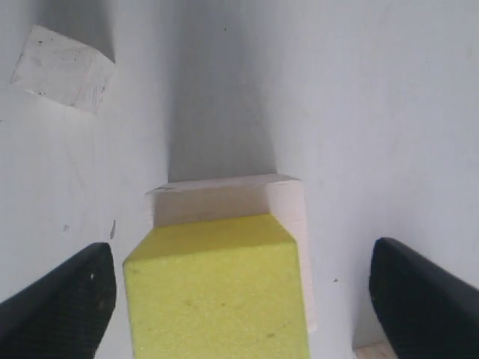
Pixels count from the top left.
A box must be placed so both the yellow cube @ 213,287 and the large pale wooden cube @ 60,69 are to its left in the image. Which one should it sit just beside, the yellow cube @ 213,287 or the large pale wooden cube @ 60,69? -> The yellow cube
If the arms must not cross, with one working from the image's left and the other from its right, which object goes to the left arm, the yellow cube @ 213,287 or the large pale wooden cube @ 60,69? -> The large pale wooden cube
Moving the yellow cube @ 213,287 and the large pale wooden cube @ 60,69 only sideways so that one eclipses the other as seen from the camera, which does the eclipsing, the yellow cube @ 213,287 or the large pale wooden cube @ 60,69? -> The yellow cube
